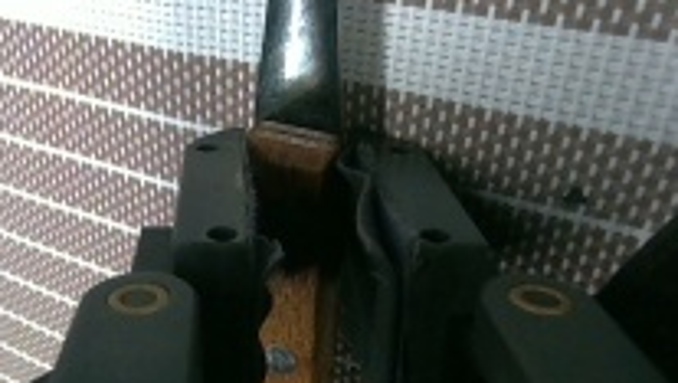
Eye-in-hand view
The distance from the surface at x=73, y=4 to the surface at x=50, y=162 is 0.035 m.
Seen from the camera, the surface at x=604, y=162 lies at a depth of 0.091 m.
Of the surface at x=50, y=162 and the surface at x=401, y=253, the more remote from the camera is the surface at x=50, y=162.
